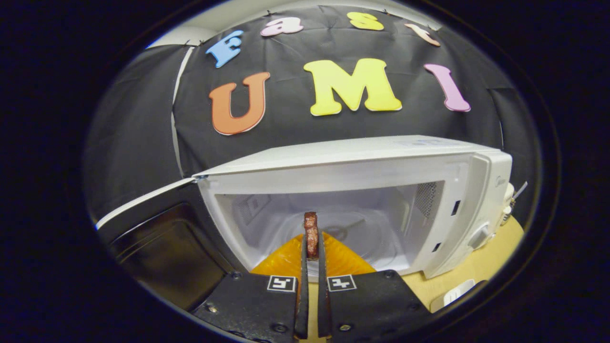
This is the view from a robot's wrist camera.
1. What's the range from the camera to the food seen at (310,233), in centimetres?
13 centimetres
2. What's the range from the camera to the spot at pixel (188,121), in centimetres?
54 centimetres
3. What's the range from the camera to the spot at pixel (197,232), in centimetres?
14 centimetres
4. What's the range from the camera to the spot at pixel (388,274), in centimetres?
6 centimetres
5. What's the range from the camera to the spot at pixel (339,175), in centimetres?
13 centimetres
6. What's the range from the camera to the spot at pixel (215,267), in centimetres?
15 centimetres
